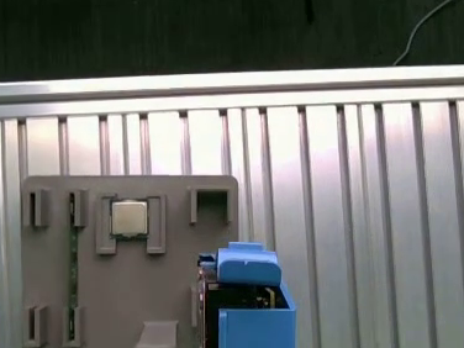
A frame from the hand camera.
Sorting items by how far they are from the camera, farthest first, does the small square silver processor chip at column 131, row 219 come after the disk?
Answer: no
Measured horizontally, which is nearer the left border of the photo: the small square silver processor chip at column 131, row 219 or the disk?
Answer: the small square silver processor chip
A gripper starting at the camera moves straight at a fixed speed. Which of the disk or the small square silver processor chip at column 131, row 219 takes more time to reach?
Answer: the small square silver processor chip
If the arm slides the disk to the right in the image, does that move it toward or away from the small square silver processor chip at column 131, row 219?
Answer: away from
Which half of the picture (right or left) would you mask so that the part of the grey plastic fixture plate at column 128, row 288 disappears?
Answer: left
